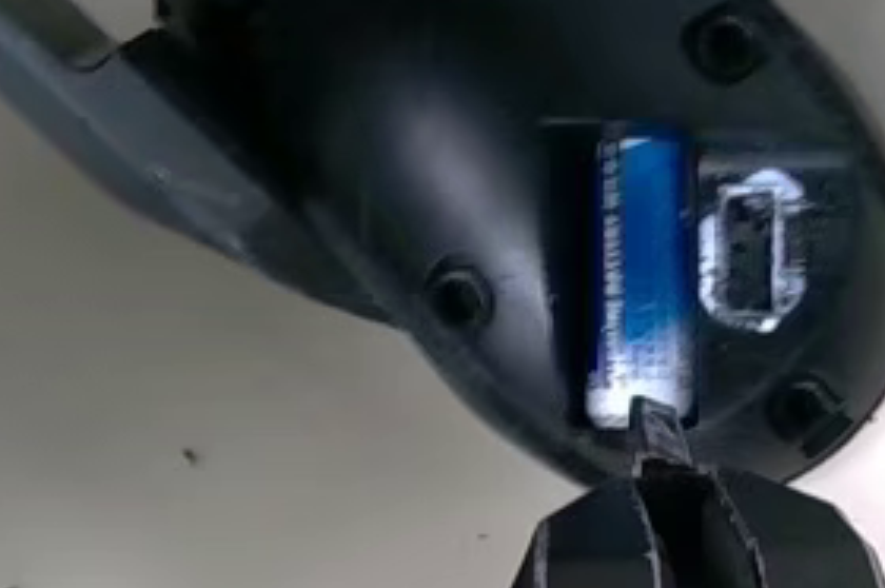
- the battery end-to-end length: 0.029 meters
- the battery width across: 0.010 meters
